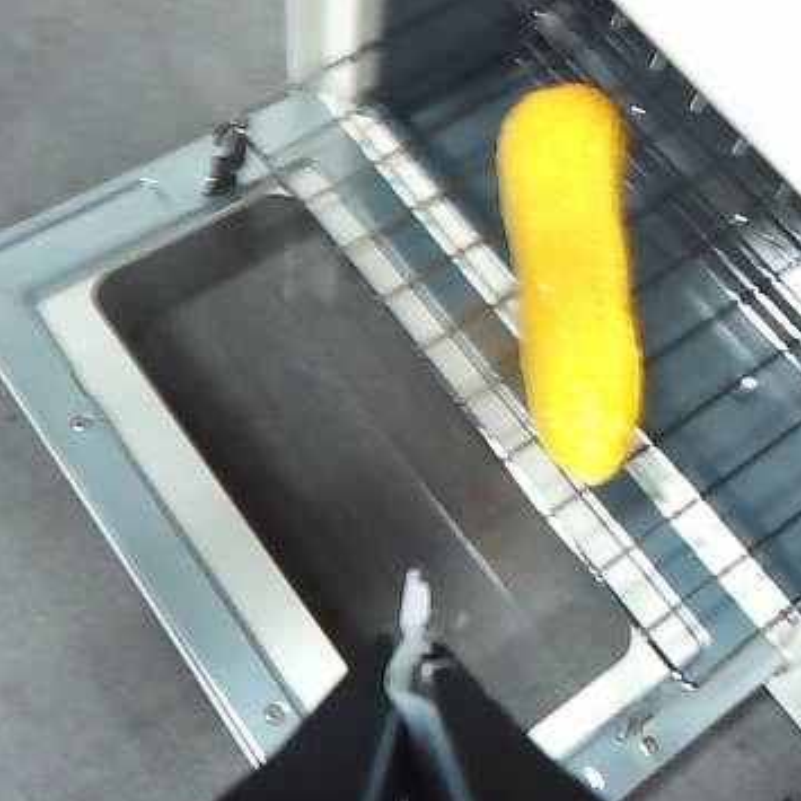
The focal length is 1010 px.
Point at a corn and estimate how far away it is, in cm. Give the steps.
Pixel: (571, 271)
Edges: (557, 85), (584, 483)
Apparent size = √((584 − 557)² + (483 − 85)²) = 399 px
Real size ≈ 12.8 cm
Distance = focal length × real size / apparent size = 1010 × 12.8 / 399 = 32.4 cm
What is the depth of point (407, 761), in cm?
11.0
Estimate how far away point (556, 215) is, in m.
0.311
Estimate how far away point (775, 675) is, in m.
0.343
